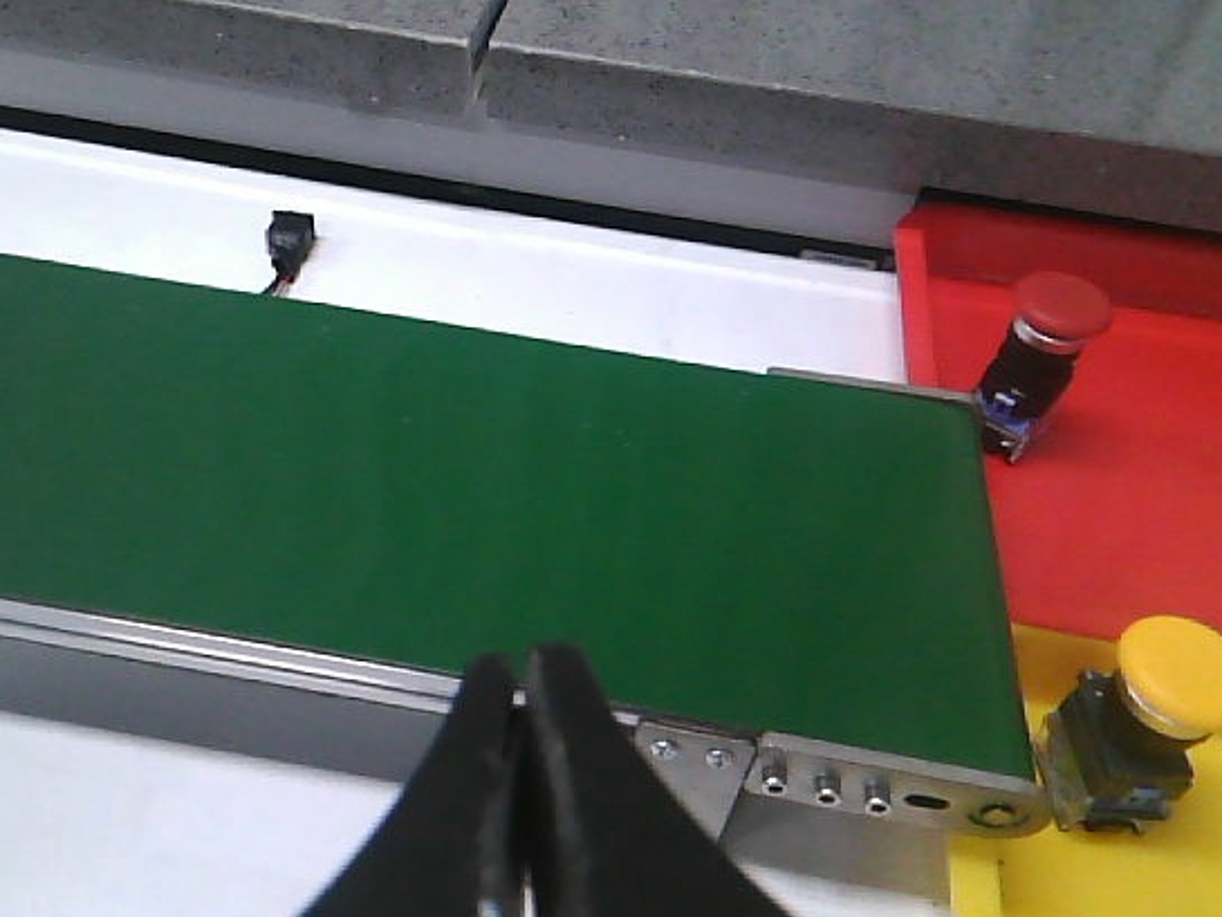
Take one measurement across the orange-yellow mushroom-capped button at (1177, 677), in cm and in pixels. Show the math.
Real size ≈ 3.3 cm
Endpoints: (1177, 617), (1177, 725)
Apparent size = 725 - 617 = 108 px
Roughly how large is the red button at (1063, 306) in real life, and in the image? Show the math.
Real size ≈ 3.5 cm
Endpoints: (1019, 306), (1111, 306)
Apparent size = 1111 - 1019 = 92 px
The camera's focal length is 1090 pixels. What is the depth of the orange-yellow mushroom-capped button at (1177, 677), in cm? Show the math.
Depth = focal length × real size / apparent size = 1090 × 3.3 / 108 = 33.3 cm
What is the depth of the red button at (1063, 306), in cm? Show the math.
Depth = focal length × real size / apparent size = 1090 × 3.5 / 92 = 41.5 cm
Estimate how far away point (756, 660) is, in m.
0.324
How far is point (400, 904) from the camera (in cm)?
7.0
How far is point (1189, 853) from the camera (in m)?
0.361
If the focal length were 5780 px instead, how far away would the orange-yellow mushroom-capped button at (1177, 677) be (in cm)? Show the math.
Depth = focal length × real size / apparent size = 5780 × 3.3 / 108 = 176.6 cm
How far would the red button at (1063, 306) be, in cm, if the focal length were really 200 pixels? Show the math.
Depth = focal length × real size / apparent size = 200 × 3.5 / 92 = 7.6 cm
